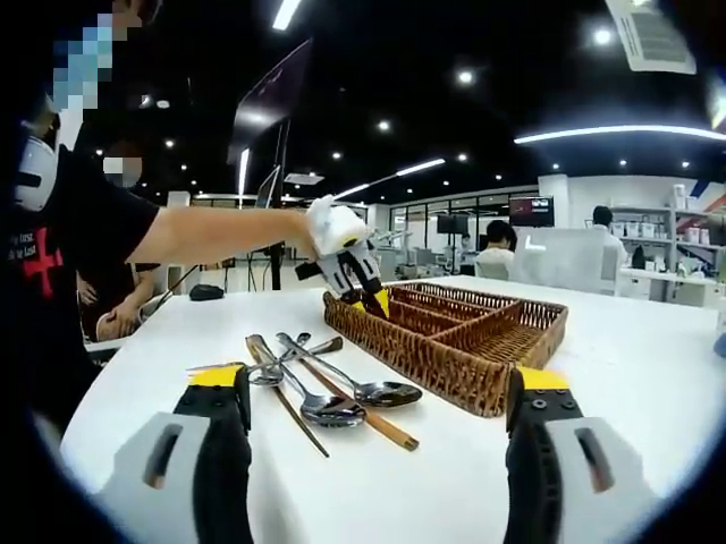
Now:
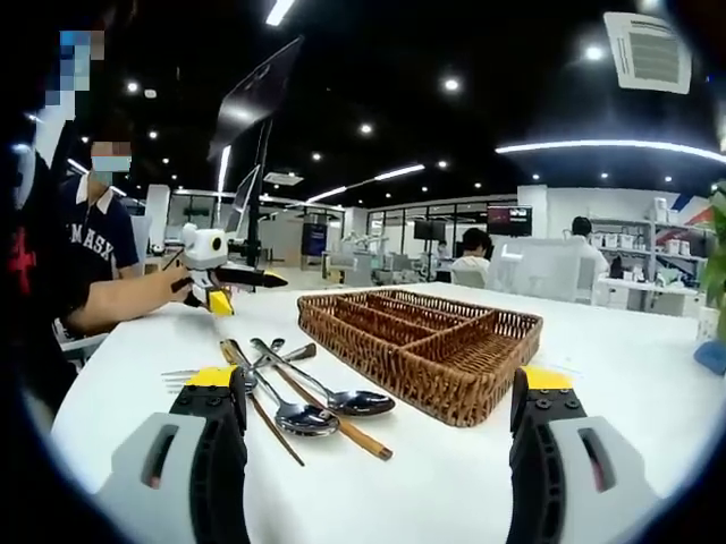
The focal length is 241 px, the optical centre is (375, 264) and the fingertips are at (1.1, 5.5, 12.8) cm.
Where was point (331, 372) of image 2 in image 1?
[358, 364]
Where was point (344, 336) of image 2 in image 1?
[371, 328]
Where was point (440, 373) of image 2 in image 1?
[467, 362]
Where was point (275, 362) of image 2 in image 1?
[301, 355]
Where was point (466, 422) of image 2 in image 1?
[493, 411]
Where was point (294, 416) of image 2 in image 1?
[320, 408]
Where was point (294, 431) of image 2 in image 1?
[320, 422]
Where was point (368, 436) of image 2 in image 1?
[394, 427]
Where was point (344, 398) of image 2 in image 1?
[371, 389]
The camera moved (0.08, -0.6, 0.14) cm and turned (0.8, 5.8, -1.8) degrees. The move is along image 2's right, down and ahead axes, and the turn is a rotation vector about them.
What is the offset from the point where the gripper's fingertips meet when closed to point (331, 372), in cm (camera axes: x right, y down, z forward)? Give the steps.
In image 1: (358, 364)
Lens distortion: small
Corrected for the turn = (358, 364) rotated by (-0.8, -5.8, 1.8) degrees = (330, 368)
Shift in y = 368 − 372 = -4 px, too small to triangulate
Depth by eye ≈ 25.9 cm
Right of the camera ≈ -5.1 cm
Down from the camera ≈ 12.7 cm
From the fingertips = (right, down, depth) − fingertips = (-5.1, 12.7, 25.9) − (1.1, 5.5, 12.8) = (-6.2, 7.2, 13.1) cm
Between the fingers? no
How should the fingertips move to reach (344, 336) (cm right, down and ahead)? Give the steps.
In image 1: (371, 328)
Lens distortion: small
Corrected for the turn = (371, 328) rotated by (-0.8, -5.8, 1.8) degrees = (344, 332)
Shift in y = 332 − 336 = -4 px, too small to triangulate
Depth by eye ≈ 28.8 cm
Right of the camera ≈ -3.9 cm
Down from the camera ≈ 8.9 cm
From the fingertips = (right, down, depth) − fingertips = (-3.9, 8.9, 28.8) − (1.1, 5.5, 12.8) = (-5.0, 3.4, 16.0) cm
Between the fingers? no
